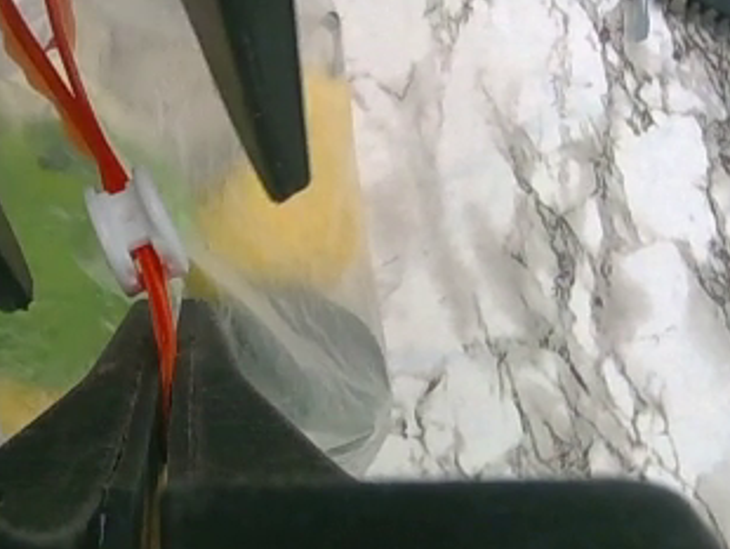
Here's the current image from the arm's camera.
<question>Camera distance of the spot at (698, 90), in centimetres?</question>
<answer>Estimated at 42.8 cm.</answer>
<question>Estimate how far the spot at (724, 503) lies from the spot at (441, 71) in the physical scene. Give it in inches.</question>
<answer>8.1 in</answer>
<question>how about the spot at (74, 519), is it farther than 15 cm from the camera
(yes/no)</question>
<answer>No</answer>
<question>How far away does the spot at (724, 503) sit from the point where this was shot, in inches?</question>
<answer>That's 15.5 in.</answer>
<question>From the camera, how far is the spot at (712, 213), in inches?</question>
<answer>16.4 in.</answer>
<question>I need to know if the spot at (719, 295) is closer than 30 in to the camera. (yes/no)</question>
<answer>Yes</answer>
